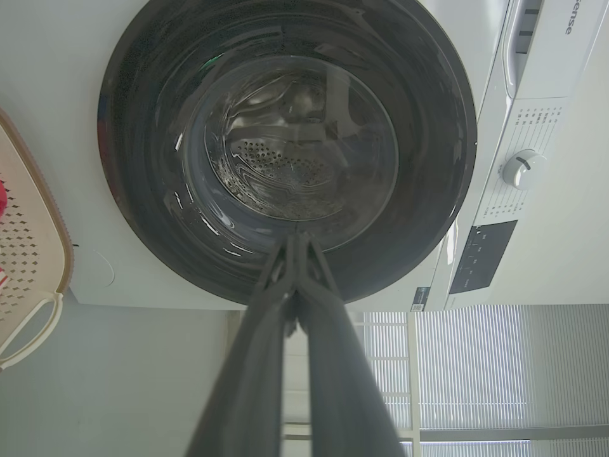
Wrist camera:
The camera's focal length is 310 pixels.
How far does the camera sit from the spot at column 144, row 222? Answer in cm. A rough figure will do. The spot at column 144, row 222 sits about 46 centimetres away.
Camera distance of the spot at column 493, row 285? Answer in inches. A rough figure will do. 24 inches.
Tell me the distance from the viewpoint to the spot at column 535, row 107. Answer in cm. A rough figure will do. 40 centimetres.
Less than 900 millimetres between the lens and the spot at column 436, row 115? Yes
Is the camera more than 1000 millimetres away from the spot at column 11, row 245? No
